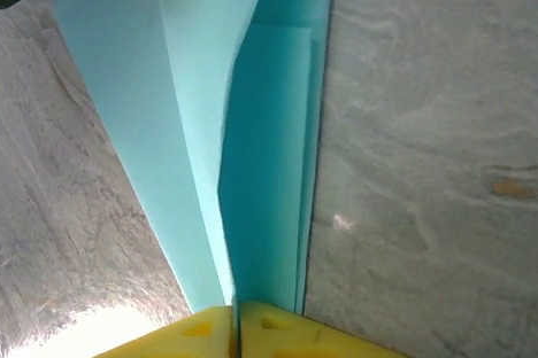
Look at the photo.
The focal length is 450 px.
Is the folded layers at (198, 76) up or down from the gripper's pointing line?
up
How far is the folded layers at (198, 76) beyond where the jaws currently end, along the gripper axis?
2.2 centimeters
